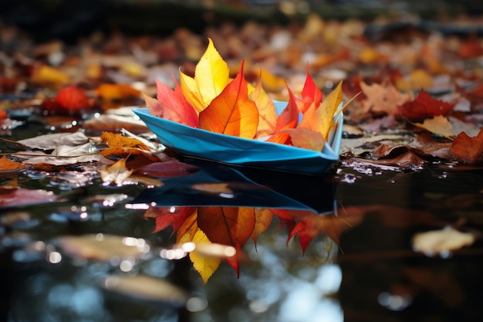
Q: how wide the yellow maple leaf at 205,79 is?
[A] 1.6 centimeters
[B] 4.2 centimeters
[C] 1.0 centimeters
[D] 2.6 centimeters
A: [B]
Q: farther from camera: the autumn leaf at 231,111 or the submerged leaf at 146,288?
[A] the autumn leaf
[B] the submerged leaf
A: [A]
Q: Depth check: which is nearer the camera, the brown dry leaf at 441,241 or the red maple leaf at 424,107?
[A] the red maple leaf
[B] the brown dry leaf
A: [B]
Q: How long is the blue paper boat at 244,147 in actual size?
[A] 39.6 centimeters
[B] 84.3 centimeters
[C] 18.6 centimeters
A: [C]
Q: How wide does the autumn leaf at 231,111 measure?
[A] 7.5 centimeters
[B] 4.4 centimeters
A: [B]
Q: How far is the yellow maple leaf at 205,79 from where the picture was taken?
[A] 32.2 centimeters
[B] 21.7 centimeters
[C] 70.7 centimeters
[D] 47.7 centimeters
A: [C]
